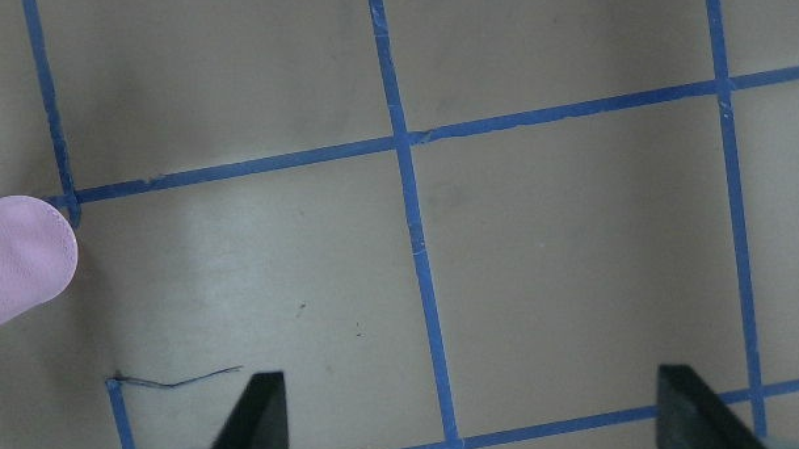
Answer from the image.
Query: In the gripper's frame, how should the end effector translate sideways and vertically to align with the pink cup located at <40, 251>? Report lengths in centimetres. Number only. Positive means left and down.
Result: (+29.1, +3.8)
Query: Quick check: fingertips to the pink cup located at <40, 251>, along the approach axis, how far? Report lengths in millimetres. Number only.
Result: 278
